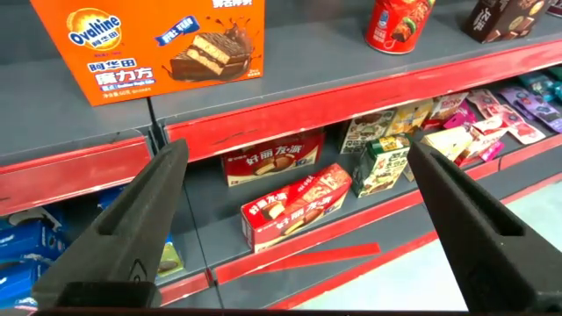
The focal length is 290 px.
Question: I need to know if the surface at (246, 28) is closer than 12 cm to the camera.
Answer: nope

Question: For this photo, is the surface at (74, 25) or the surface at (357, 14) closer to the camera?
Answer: surface at (74, 25)

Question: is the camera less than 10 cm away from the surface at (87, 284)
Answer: yep

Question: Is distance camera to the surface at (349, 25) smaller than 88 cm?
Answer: yep

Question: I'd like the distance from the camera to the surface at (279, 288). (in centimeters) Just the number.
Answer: 86.5

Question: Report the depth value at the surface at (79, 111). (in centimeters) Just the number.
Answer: 28.2

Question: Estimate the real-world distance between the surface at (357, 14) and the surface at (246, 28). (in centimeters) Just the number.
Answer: 24.0

